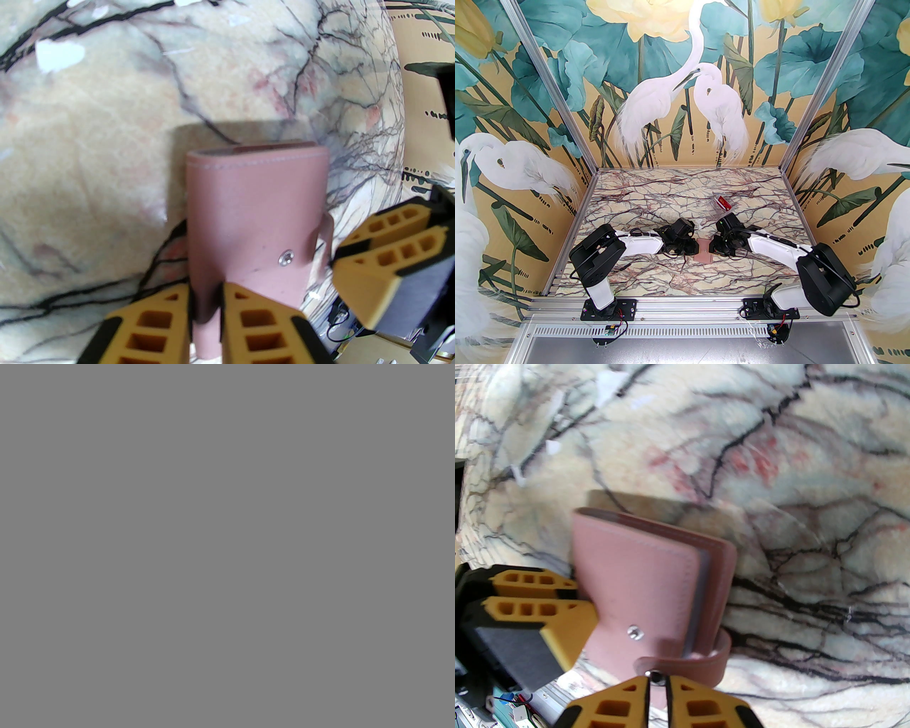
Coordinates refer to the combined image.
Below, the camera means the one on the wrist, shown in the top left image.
the card holder at 249,213 horizontal offset from tool tip = 0.020 m right
Hand cam up/down from the tool axis for the card holder at 249,213 = Up
